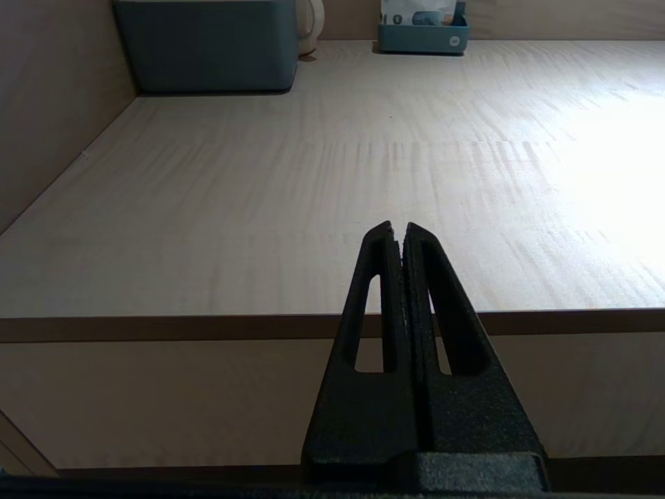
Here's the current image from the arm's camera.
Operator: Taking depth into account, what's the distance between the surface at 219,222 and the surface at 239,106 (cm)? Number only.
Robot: 16.7
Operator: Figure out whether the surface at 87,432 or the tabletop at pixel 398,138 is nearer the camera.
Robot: surface at 87,432
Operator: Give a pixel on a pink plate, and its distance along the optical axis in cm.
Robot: not in the image
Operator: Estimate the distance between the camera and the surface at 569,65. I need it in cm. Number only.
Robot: 48.1
